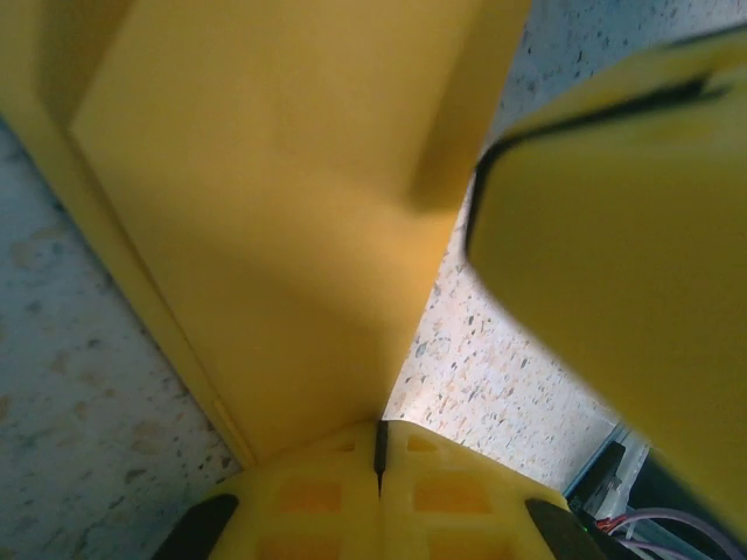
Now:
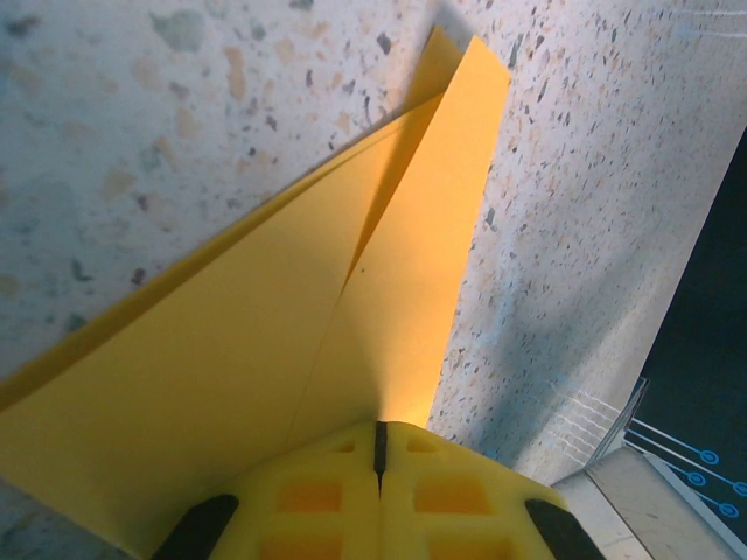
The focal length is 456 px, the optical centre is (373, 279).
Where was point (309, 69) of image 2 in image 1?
out of view
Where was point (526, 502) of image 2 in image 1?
on the gripper
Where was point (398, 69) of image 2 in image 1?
out of view
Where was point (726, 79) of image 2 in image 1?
out of view
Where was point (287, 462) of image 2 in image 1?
on the gripper
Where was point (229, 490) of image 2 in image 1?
on the gripper
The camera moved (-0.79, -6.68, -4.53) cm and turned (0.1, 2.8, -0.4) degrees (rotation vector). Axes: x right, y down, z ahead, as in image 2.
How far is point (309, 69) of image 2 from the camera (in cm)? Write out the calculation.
In image 1: out of view, so can't triangulate
Estimated depth: about 5.3 cm
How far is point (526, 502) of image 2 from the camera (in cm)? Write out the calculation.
In image 1: it moves with the camera, so can't triangulate
Estimated depth: about 6.1 cm
